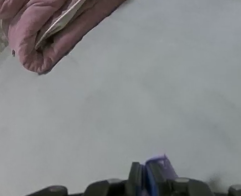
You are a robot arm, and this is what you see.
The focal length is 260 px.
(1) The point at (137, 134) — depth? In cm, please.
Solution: Maybe 27.8 cm.
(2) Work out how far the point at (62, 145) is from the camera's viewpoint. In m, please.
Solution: Approximately 0.349 m.
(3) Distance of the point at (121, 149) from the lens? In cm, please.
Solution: 27.8 cm from the camera.
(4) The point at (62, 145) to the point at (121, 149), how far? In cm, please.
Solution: Just about 10.7 cm.
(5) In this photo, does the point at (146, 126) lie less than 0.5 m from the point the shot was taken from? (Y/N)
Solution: Y
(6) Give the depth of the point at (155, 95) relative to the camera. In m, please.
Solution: About 0.303 m.
